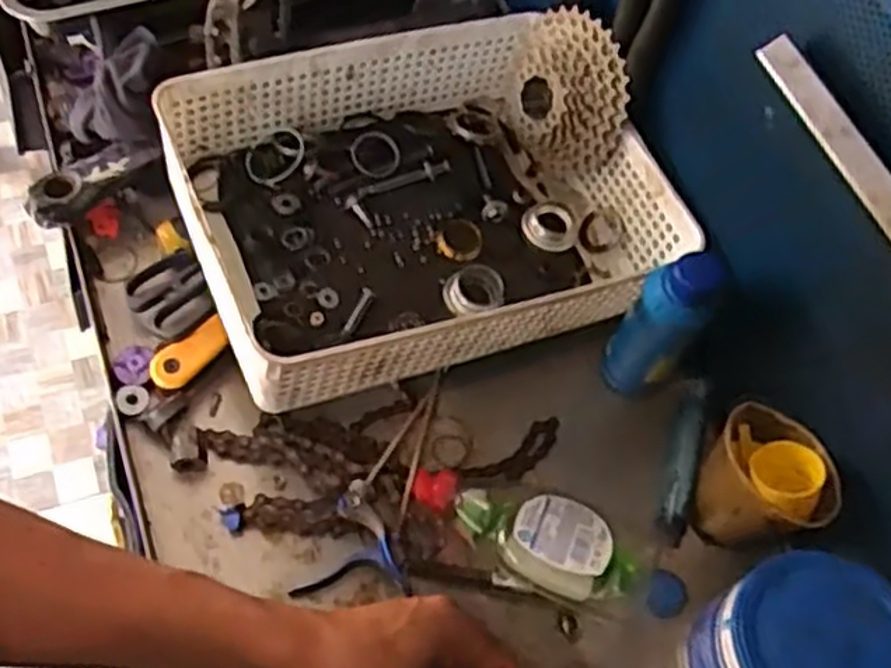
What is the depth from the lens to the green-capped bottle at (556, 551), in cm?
60.4
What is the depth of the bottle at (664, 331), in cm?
62.1
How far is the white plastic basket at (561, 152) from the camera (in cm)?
65.8
